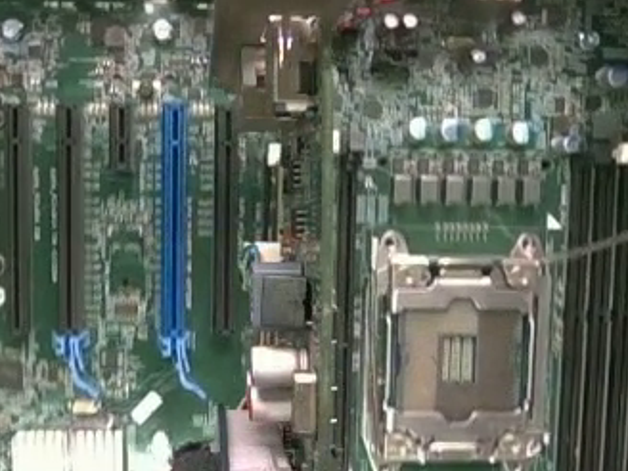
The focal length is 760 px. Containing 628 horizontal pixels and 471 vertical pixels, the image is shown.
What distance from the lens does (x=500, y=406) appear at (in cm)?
31.8

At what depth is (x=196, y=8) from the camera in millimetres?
293

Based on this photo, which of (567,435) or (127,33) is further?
(567,435)

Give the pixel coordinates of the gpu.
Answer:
[284, 313]

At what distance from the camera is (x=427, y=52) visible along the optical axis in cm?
30.8

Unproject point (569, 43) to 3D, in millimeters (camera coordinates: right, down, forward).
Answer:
(100, -77, 317)

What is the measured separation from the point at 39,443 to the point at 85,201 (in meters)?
0.098

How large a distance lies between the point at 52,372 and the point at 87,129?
0.320 ft

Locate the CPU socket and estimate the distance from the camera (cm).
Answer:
(454, 360), 31.3 cm

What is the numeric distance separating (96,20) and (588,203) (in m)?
0.208

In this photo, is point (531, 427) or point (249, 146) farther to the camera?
point (531, 427)

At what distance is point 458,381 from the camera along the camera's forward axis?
0.314 meters

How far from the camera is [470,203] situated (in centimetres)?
31.3

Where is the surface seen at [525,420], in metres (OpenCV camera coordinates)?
(0.085, 0.075, 0.318)

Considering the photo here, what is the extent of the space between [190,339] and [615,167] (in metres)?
0.182

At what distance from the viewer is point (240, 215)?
0.297 metres

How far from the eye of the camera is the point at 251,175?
11.73 inches

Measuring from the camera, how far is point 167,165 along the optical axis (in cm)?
28.8
